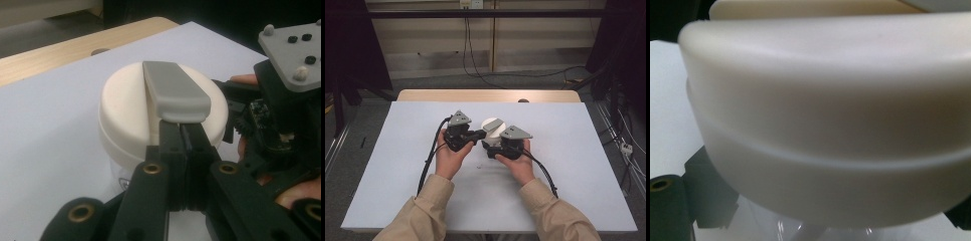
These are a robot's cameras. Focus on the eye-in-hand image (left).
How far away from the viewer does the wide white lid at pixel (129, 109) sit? Looks like 0.104 meters.
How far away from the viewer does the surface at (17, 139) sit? Looks like 0.231 meters.
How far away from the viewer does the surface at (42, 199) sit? Looks like 0.192 meters.
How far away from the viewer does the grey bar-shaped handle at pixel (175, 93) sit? Looks like 0.098 meters.
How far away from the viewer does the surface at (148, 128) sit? Looks like 0.095 meters.
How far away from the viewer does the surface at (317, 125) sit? Looks like 0.097 meters.
